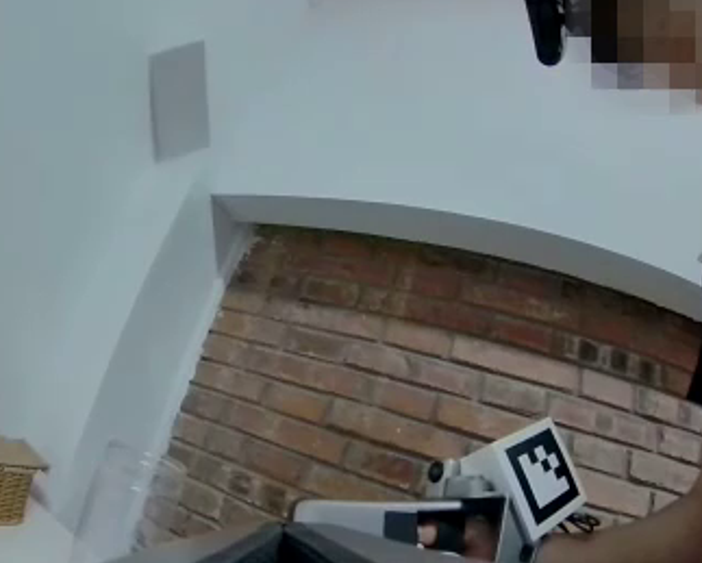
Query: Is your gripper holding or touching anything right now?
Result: No, I can't see anything being held in my gripper.
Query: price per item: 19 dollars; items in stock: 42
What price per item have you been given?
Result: The price per item is 19 dollars.
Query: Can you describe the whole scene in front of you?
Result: I see smooth pale walls around a recessed section of exposed red and brown brick. A woven basket-like item and a clear, see-through container are at the lower left, and a device with a black-and-white square marker is at the lower right beside someone's arm. Part of the upper right corner is pixelated.
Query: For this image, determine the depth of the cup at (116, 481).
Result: 15.9cm
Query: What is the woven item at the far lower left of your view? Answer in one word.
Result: Basket
